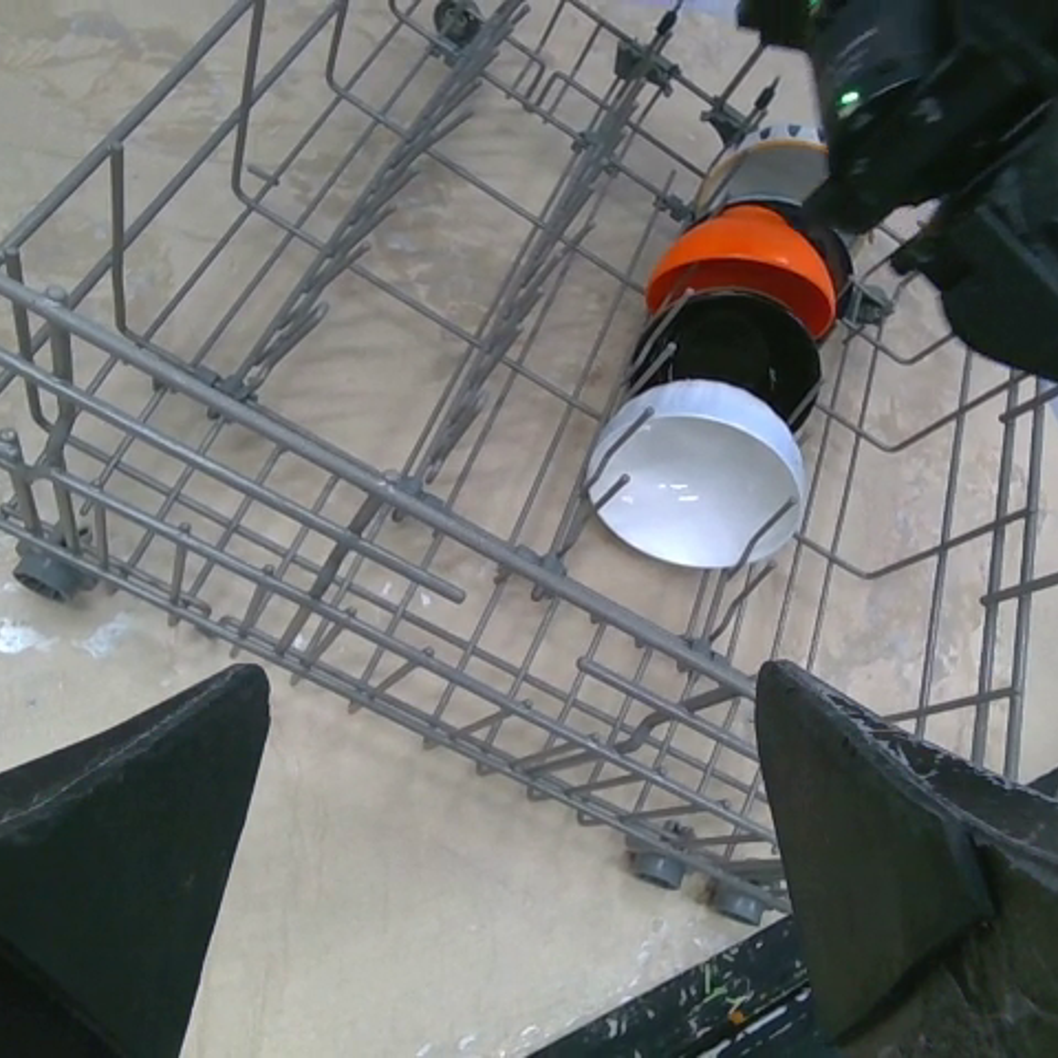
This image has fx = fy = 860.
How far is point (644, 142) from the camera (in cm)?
66.7
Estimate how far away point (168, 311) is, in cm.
46.6
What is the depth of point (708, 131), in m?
0.70
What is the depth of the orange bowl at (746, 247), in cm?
49.4
